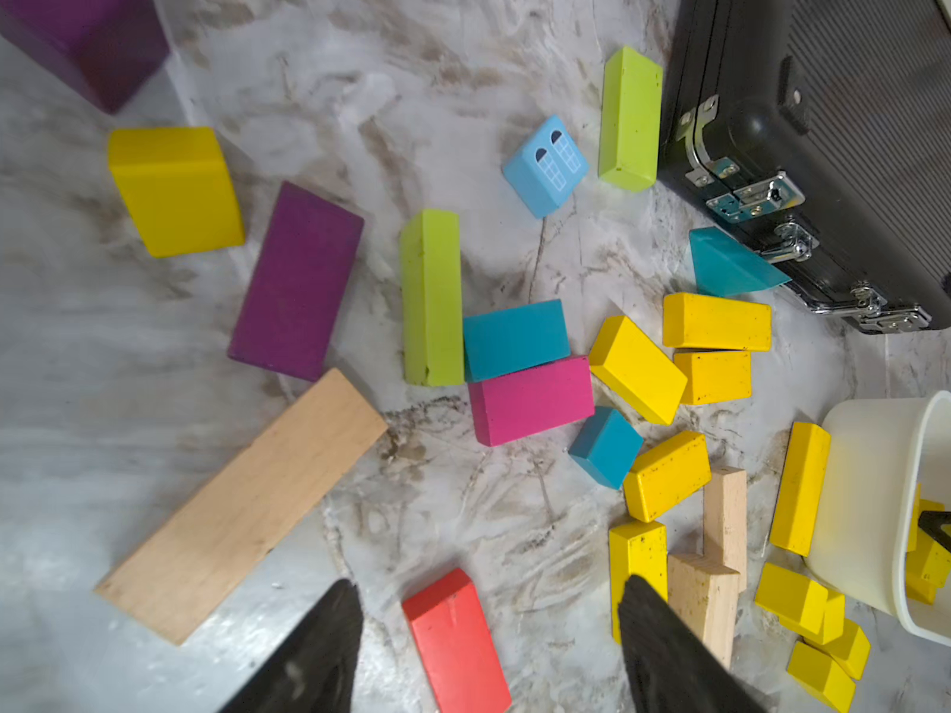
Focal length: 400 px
In the camera view, does sliding the pink block at column 527, row 402 toward the purple wooden cube at column 282, row 335 mean moving it right or left?
Answer: left
If the arm is centered on the purple wooden cube at column 282, row 335 and needs to be centered on the pink block at column 527, row 402, does it move right or left in the camera view?
Answer: right
